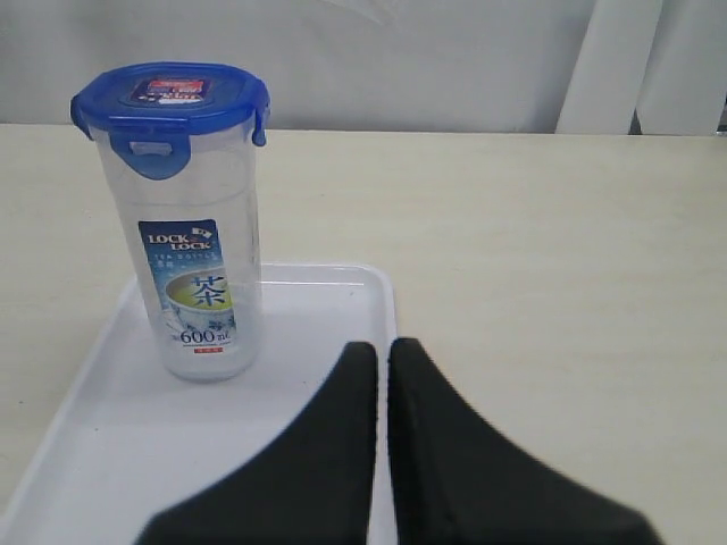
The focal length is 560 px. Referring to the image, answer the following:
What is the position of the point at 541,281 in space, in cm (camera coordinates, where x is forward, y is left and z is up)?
(45.8, -14.5, -2.6)

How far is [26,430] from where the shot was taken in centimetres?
31.9

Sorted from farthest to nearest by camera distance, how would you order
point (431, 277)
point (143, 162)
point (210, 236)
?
1. point (431, 277)
2. point (210, 236)
3. point (143, 162)

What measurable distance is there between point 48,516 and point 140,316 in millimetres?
148

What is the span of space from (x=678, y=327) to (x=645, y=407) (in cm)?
9.5

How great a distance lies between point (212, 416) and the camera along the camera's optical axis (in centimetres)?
33.5

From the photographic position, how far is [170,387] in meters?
0.351

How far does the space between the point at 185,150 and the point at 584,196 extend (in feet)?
1.488

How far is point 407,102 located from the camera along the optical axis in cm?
70.9

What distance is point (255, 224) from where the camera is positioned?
1.019 ft

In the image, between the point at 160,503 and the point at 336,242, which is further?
the point at 336,242

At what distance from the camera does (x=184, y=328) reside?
32.1 centimetres

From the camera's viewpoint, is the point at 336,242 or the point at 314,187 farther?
the point at 314,187

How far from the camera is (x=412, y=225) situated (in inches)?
20.51

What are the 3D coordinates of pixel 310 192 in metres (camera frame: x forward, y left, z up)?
(0.566, 0.053, 0.058)

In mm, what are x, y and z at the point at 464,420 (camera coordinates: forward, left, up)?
(82, -15, -25)

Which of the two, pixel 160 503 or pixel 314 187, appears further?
pixel 314 187

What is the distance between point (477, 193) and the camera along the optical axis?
0.579 m

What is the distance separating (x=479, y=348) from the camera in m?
0.390

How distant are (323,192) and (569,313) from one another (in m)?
0.265

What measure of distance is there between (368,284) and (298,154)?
0.833ft

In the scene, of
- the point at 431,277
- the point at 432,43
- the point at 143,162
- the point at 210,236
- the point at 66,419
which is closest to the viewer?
the point at 143,162

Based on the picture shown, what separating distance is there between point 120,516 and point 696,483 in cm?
30.6
